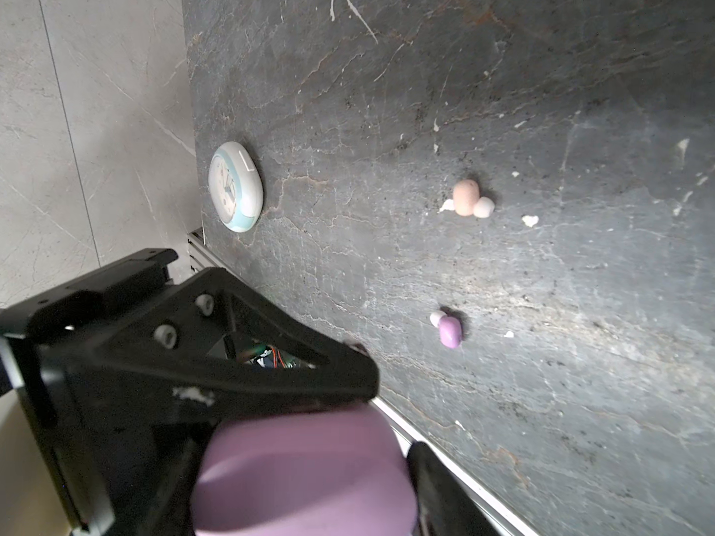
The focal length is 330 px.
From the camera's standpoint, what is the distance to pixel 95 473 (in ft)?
0.277

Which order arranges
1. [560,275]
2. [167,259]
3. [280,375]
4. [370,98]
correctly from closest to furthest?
[280,375]
[167,259]
[560,275]
[370,98]

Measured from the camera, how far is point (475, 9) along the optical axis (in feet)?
0.685

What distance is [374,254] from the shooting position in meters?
0.308

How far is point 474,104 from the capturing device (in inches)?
8.73

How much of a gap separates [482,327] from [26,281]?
690 millimetres

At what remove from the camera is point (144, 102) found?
20.95 inches

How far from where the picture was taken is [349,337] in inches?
14.20

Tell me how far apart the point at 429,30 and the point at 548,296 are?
17.6 centimetres

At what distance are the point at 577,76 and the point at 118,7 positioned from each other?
63.0 cm

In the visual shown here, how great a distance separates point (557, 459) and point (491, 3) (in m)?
0.265

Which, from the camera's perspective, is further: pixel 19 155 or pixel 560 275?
pixel 19 155

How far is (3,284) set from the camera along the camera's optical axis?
0.461 m

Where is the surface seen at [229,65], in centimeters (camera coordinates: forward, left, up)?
(40.6, 16.6, 24.5)

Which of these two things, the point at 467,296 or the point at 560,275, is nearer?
the point at 560,275

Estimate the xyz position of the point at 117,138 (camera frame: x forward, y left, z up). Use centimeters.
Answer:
(51.9, 41.9, 21.2)

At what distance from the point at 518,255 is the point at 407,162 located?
9.9cm

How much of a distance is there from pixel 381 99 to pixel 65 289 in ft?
0.800

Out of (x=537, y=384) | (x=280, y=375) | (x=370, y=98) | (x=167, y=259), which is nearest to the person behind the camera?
(x=280, y=375)

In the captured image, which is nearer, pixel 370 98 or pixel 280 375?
pixel 280 375

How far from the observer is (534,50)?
196 mm

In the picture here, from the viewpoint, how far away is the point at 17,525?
0.073 meters

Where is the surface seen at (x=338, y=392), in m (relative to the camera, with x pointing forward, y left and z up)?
(0.088, 0.006, -0.031)
